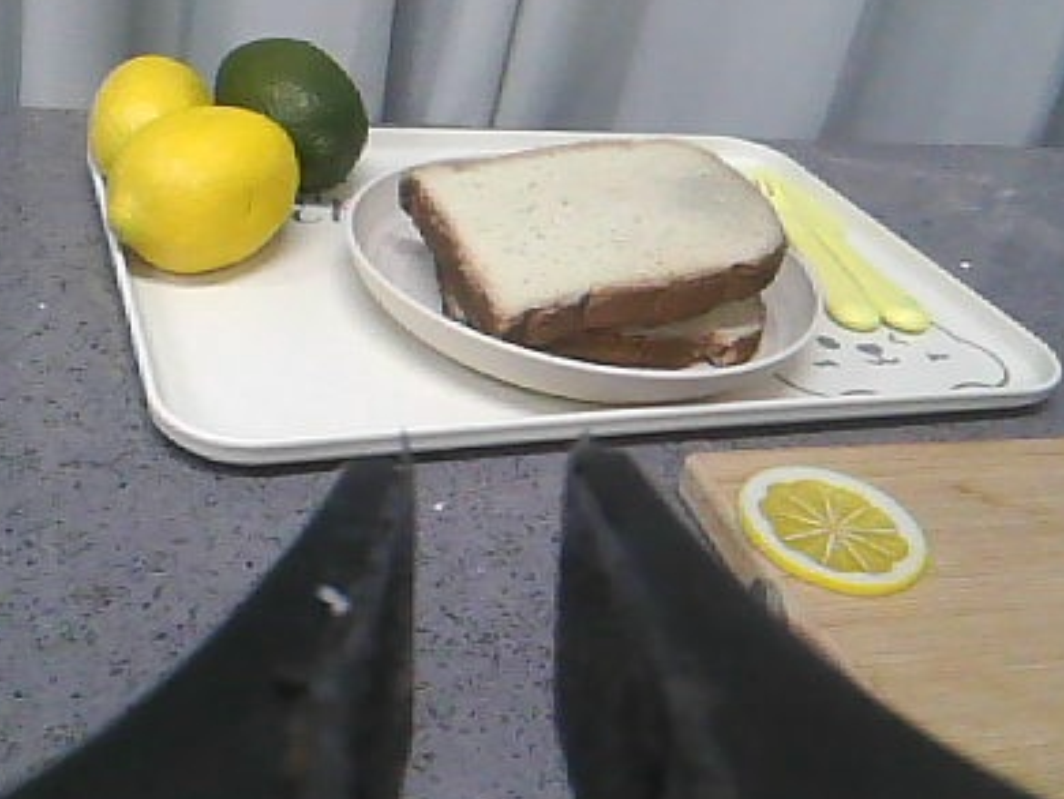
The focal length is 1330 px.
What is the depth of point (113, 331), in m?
0.488
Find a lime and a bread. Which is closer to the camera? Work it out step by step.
Lime: at (290, 83), depth ≈ 59.4 cm
Bread: at (563, 241), depth ≈ 51.2 cm
Comparison: 51.2 < 59.4
Closer to the camera: bread
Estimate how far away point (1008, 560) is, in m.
0.425
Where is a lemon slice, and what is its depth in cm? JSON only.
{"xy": [828, 527], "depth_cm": 42.0}
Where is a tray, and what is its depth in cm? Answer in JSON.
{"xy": [271, 358], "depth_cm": 48.9}
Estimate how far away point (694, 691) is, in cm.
8.0
